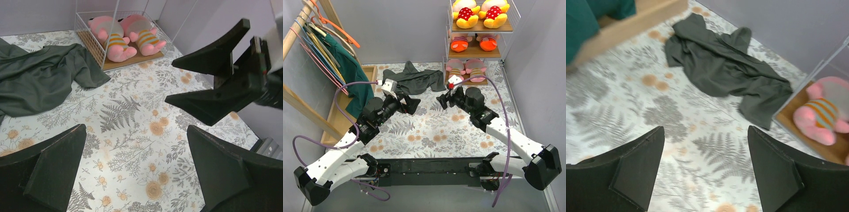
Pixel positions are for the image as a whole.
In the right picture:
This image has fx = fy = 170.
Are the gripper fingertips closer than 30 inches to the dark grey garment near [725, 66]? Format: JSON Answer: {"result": true}
